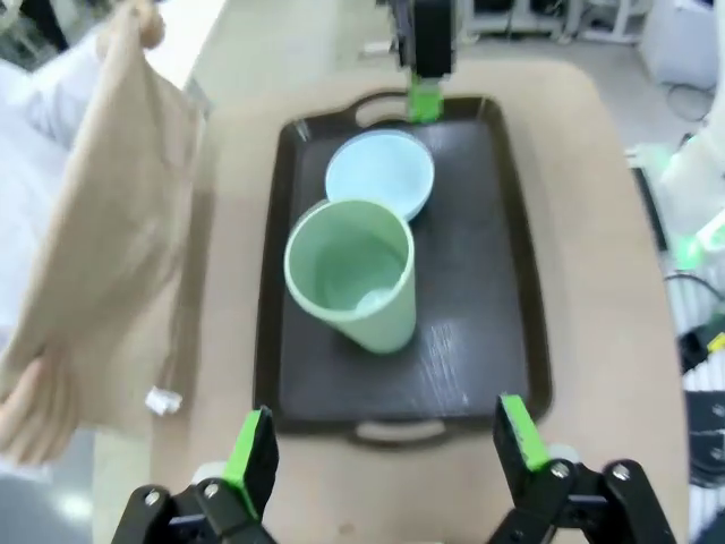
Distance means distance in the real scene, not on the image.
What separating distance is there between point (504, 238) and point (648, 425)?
0.25 m

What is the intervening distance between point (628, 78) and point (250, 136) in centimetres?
196.0

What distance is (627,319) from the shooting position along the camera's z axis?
1.209ft

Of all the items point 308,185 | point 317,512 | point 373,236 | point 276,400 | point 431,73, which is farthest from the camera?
point 308,185

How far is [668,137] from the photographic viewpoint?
1412 mm

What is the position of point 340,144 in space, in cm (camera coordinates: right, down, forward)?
(-2.9, -17.6, 51.9)

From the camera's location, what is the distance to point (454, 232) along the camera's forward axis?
43.7cm

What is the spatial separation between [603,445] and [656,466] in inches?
2.75

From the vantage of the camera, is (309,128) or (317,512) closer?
(317,512)

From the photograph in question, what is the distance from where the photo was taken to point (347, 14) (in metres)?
2.07

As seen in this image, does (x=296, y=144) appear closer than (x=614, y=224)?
No

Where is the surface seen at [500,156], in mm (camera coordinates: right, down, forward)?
(162, -144, 453)

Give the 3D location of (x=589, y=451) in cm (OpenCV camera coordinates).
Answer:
(21.8, 16.6, 32.9)

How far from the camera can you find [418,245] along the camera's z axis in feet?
1.44

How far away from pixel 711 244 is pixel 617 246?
280 mm

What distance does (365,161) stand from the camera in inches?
17.23

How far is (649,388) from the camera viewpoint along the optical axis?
1.105 feet

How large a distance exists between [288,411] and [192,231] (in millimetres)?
276

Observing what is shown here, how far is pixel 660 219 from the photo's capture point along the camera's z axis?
1.752 ft

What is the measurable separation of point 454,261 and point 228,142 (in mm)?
378

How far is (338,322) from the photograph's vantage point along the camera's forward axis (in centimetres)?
25.8

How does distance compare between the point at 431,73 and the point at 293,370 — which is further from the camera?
the point at 293,370

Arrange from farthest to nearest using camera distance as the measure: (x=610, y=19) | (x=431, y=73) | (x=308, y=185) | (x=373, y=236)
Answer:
(x=610, y=19)
(x=308, y=185)
(x=373, y=236)
(x=431, y=73)
